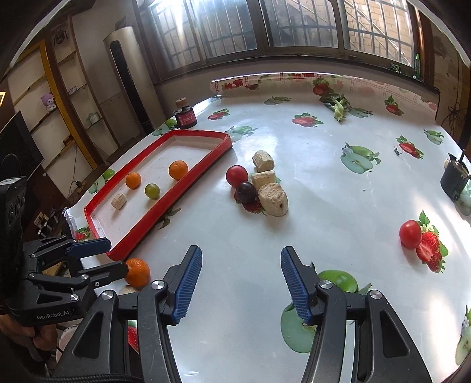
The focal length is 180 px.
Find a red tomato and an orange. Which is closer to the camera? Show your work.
Red tomato: pixel (236, 174), depth ~ 25.3 cm
Orange: pixel (179, 168), depth ~ 29.1 cm
Depths: 25.3 < 29.1
Closer to the camera: red tomato
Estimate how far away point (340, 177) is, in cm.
24.1
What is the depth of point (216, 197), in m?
0.262
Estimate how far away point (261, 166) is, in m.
0.261
